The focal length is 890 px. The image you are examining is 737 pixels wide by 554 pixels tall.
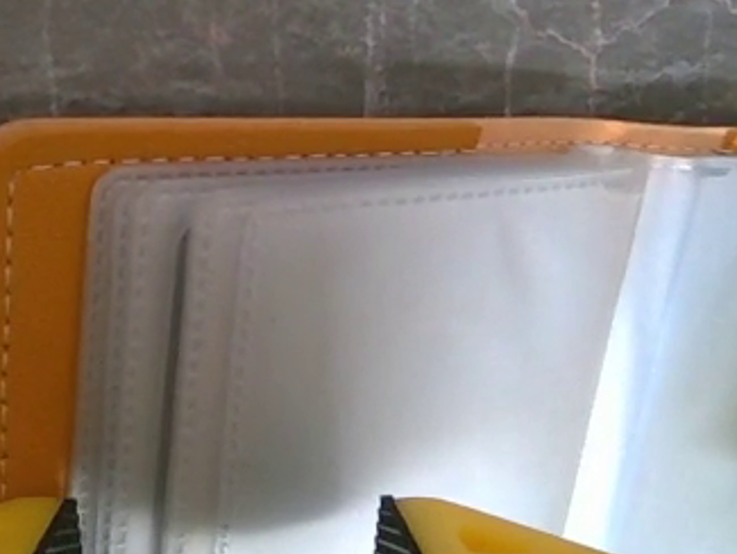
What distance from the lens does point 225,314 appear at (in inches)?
3.45

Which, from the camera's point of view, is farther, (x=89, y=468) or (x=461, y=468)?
(x=461, y=468)

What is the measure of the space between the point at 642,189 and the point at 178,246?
0.213ft

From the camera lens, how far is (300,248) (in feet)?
0.295

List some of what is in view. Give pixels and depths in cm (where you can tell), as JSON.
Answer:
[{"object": "clear pockets", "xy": [409, 346]}, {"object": "card holder", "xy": [12, 321], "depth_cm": 8.0}]

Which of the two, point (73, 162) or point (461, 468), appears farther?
point (461, 468)

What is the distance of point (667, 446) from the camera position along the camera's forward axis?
14.4cm

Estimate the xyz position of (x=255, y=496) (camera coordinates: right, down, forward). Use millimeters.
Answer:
(-13, 24, 98)

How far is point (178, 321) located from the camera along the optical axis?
8.6 cm

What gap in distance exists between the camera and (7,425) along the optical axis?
83mm

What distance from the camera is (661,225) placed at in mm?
124

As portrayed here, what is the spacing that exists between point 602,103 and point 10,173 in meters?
0.081

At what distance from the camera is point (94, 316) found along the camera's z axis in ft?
0.271

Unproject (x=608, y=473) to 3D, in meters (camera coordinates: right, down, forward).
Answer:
(0.034, 0.028, 0.138)

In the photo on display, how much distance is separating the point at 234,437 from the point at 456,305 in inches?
1.19

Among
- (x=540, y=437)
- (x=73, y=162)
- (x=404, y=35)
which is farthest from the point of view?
(x=540, y=437)

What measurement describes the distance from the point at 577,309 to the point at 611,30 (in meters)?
0.037

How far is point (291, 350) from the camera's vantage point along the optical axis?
9.4 centimetres
